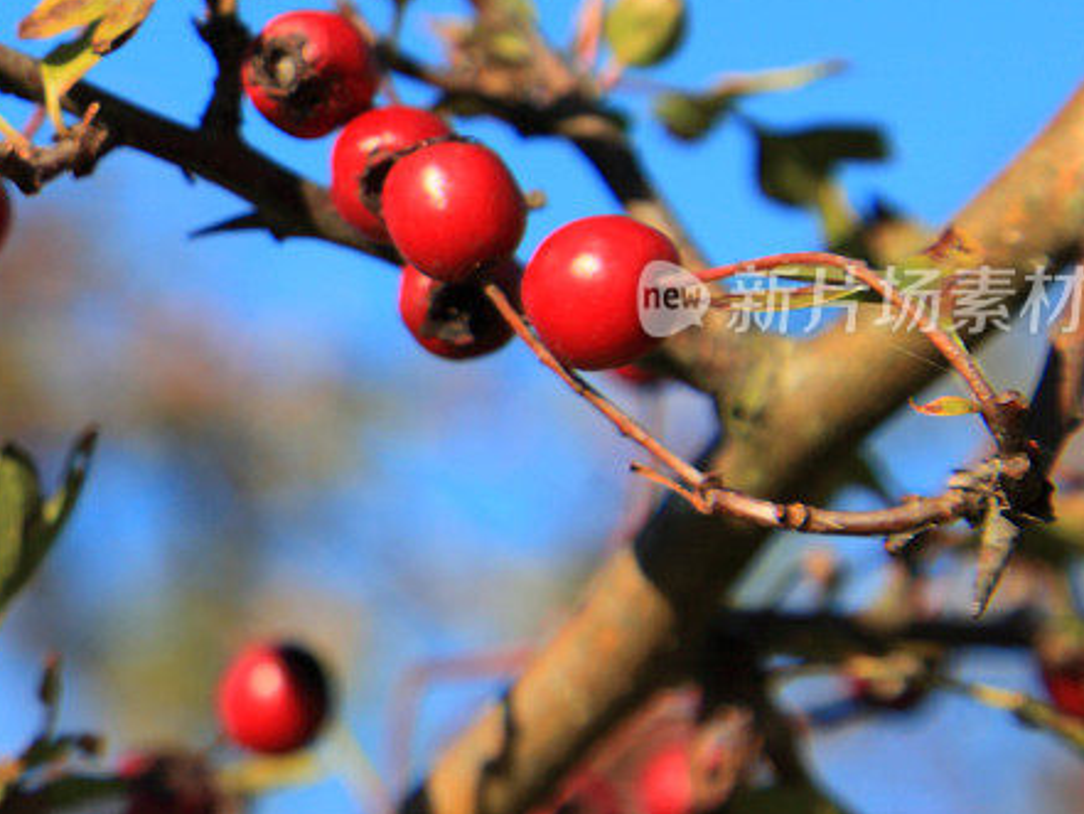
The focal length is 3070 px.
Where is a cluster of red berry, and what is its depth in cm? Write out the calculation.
Location: (453, 207)
Endpoints: (256, 45), (630, 360)
Span in the image = √((630 − 256)² + (360 − 45)²) = 489 px
Real span ≈ 3.3 cm
Depth = focal length × real span ÷ span in the image = 3070 × 3.3 ÷ 489 = 20.7 cm
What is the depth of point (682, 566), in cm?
23.5
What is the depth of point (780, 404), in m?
0.223
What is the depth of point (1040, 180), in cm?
21.8
